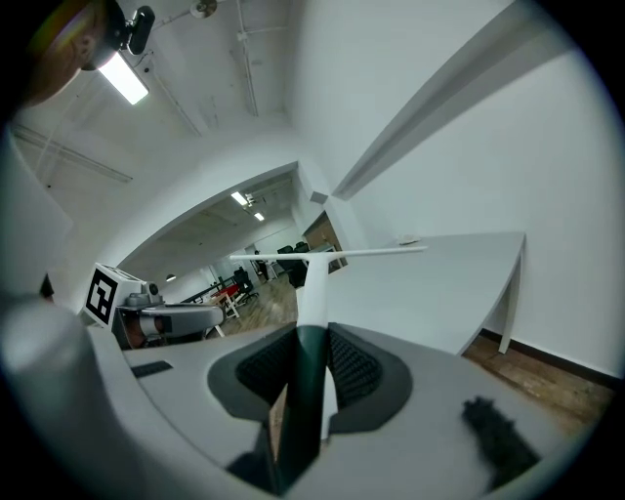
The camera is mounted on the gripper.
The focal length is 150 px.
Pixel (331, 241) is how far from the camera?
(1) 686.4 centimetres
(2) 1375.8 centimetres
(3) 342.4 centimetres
(3) 342.4 centimetres

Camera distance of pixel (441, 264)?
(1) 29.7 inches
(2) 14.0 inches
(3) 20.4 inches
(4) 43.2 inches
(3) 20.4 inches

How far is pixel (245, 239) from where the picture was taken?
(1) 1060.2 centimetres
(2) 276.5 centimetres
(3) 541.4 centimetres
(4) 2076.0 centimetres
(3) 541.4 centimetres

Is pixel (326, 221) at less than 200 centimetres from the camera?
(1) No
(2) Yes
(1) No

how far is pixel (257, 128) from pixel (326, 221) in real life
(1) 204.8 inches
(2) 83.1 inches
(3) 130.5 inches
(2) 83.1 inches

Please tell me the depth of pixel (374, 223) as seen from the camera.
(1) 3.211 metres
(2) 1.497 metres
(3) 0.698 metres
(2) 1.497 metres

